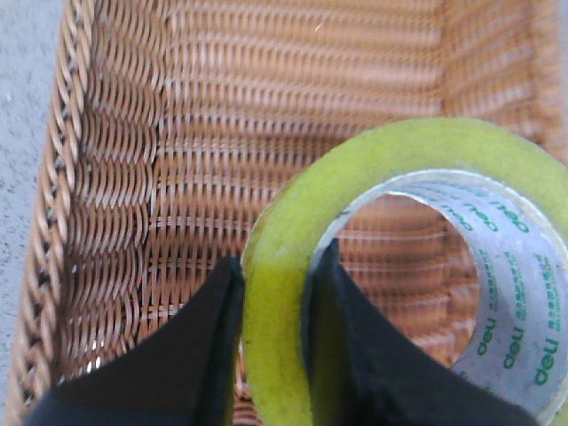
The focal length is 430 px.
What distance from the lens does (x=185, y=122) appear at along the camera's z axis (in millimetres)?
255

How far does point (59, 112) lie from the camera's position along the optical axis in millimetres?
194

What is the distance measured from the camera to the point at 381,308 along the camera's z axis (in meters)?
0.249

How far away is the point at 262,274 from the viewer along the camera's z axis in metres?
0.111

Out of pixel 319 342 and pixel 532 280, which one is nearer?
pixel 319 342

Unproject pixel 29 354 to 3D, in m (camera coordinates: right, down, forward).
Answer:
(-0.103, 0.065, 0.176)

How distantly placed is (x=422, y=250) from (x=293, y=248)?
0.167 meters

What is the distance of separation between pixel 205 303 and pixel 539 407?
9.8 cm

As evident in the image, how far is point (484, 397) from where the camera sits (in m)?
0.065

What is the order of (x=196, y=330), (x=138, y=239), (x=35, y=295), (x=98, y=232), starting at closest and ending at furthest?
(x=196, y=330), (x=35, y=295), (x=98, y=232), (x=138, y=239)

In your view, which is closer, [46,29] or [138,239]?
[138,239]

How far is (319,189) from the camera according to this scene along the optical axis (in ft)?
0.374

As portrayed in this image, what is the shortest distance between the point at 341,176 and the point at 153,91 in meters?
0.170

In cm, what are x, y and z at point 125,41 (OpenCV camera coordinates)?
(-8.4, -8.0, 23.0)

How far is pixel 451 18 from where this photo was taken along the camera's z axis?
27.3cm

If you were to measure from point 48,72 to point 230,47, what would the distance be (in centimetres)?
10.9

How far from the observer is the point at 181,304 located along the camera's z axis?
0.770 feet

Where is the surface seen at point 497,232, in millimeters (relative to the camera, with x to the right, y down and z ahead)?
(70, 13, 145)

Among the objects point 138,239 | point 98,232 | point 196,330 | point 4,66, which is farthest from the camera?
point 4,66

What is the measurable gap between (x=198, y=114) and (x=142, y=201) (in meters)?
0.060

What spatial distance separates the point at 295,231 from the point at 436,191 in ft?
0.191

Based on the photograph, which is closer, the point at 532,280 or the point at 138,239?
the point at 532,280

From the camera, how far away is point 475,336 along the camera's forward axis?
15.9 centimetres
